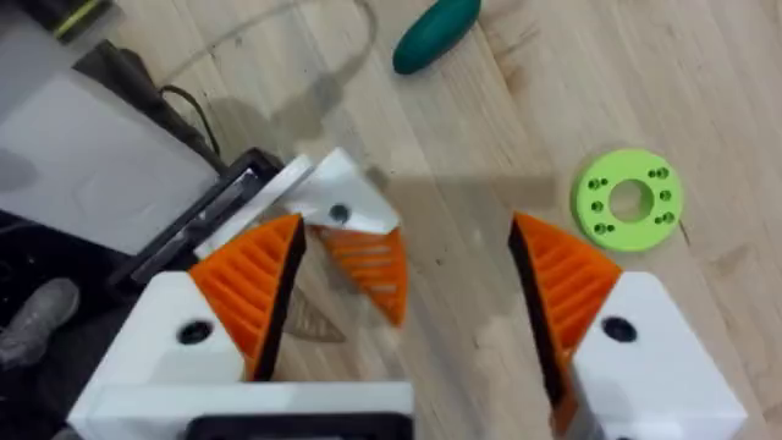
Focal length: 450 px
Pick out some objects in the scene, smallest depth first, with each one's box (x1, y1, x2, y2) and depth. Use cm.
1. dark green oval object: [392, 0, 480, 75]; 36.7 cm
2. lime green plastic ring: [572, 149, 683, 252]; 38.4 cm
3. gray shoe: [0, 279, 79, 369]; 121.7 cm

